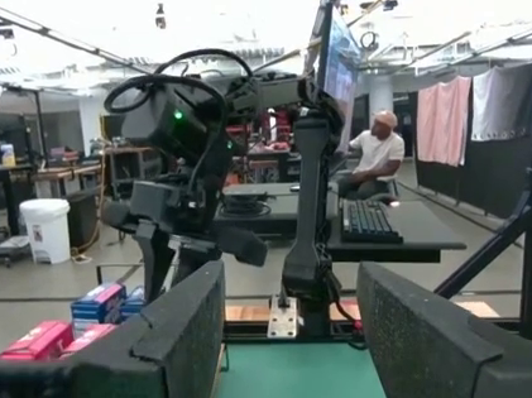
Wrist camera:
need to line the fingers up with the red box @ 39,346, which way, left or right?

left

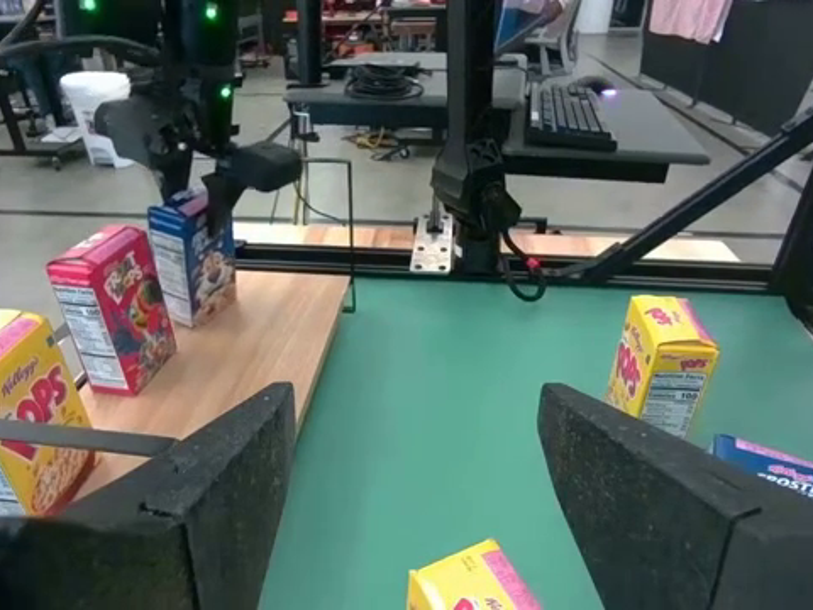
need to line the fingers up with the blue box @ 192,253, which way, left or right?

left

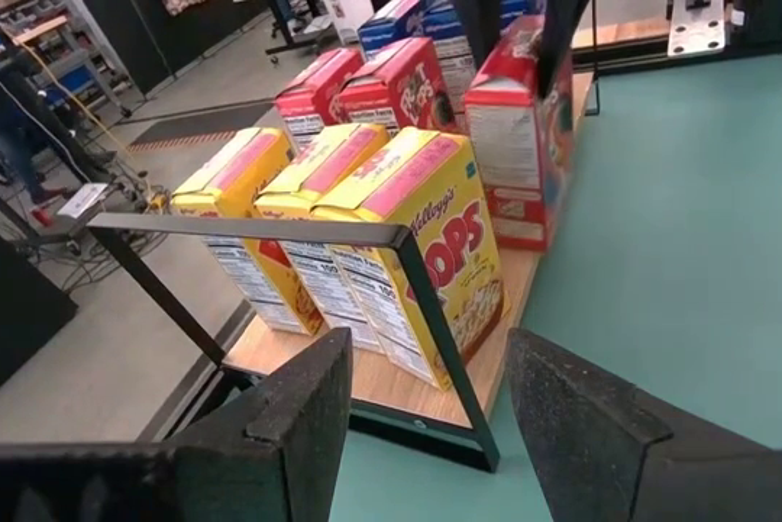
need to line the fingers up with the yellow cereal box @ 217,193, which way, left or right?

left

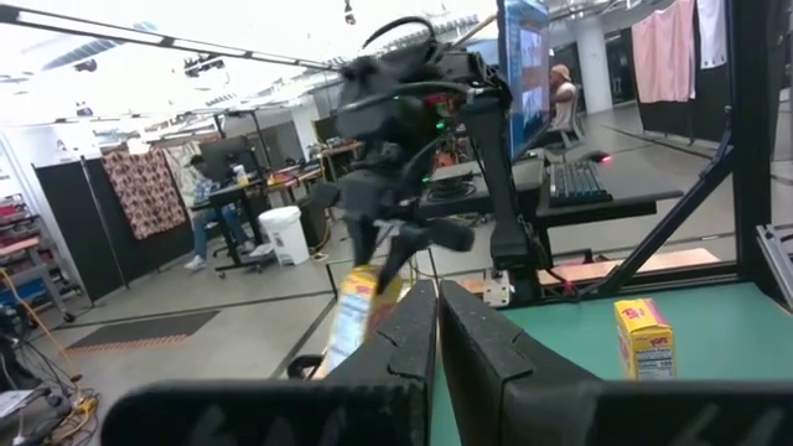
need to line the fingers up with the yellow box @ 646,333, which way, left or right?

right

